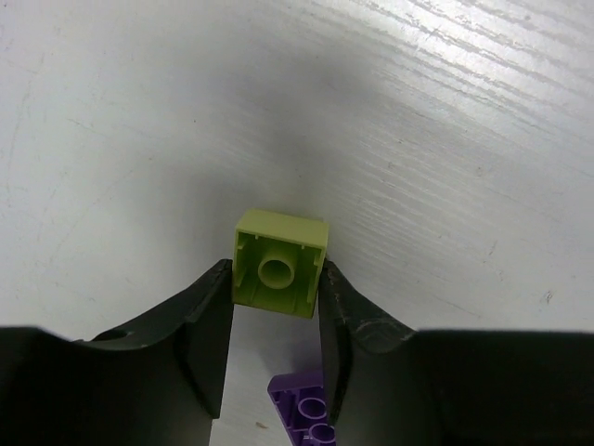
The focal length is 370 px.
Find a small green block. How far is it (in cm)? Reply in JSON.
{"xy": [279, 255], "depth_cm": 13.1}
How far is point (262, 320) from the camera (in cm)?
16.9
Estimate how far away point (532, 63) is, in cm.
11.2
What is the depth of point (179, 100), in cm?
13.4
